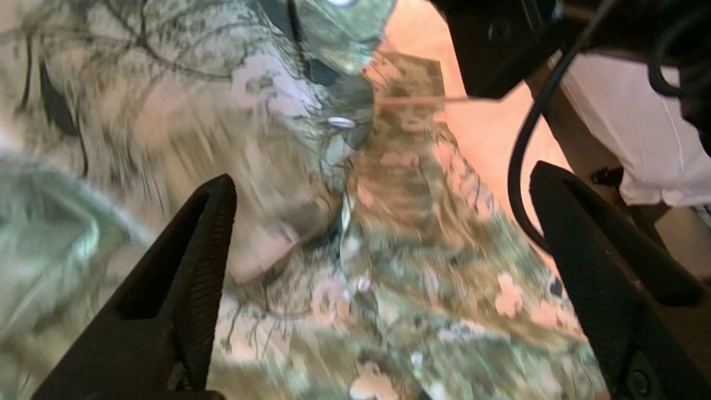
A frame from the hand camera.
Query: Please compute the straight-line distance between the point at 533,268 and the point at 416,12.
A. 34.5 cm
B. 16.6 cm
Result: A
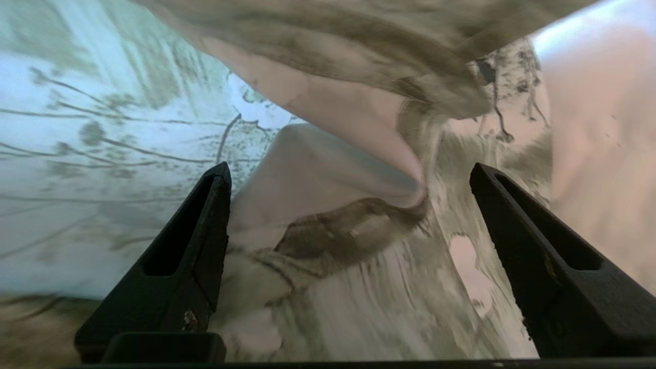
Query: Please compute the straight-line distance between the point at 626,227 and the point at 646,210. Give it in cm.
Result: 1.4 cm
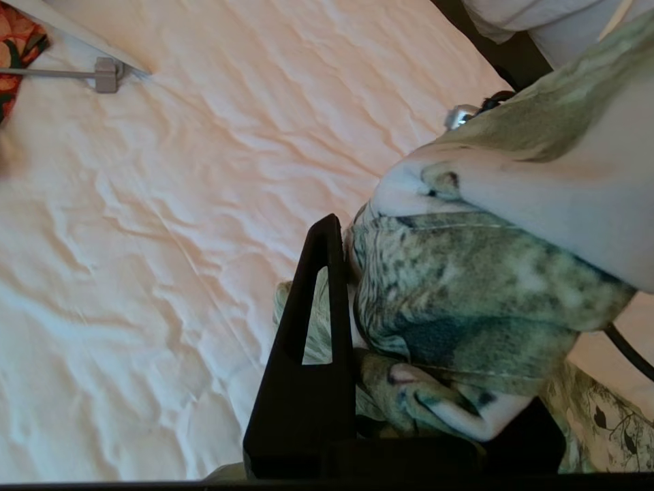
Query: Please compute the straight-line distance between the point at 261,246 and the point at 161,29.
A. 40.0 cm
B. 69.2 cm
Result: A
